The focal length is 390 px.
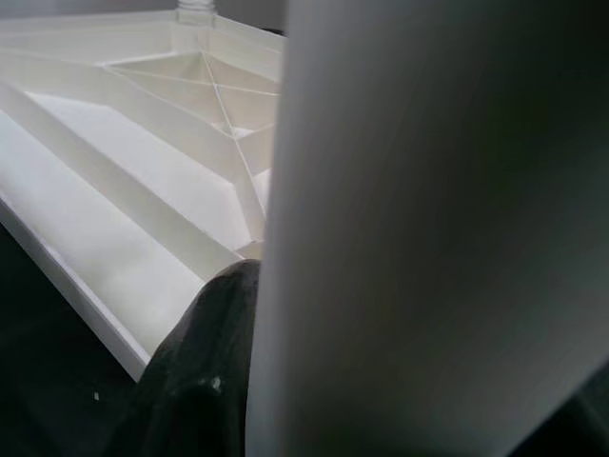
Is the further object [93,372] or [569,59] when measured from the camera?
[93,372]

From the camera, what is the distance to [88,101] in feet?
0.868

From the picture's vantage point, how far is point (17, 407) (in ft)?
0.389

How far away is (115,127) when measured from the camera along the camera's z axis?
0.241 m

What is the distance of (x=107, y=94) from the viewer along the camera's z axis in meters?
0.265

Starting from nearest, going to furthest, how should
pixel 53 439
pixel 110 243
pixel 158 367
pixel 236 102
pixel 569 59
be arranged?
1. pixel 569 59
2. pixel 158 367
3. pixel 53 439
4. pixel 110 243
5. pixel 236 102

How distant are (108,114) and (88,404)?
0.196m

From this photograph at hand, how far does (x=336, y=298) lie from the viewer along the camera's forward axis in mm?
54

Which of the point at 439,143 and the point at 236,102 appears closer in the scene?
the point at 439,143

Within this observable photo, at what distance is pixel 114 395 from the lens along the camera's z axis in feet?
0.409

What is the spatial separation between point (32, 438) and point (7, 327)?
0.043m

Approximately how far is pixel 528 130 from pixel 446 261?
0.018 meters

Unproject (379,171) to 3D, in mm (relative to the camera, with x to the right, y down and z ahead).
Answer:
(9, -6, 45)

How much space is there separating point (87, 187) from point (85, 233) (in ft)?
0.119

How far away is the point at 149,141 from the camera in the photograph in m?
0.234

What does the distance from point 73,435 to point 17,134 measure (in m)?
0.170

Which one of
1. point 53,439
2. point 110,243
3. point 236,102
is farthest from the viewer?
point 236,102

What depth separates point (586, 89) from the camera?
0.124 feet

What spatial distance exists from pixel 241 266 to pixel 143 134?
191 mm

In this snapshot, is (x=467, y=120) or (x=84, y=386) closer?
(x=467, y=120)

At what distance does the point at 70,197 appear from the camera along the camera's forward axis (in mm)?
177

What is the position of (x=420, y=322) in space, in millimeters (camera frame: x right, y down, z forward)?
(16, 13, 53)

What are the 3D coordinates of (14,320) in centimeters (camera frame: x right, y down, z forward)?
(-10.4, 3.5, 13.7)
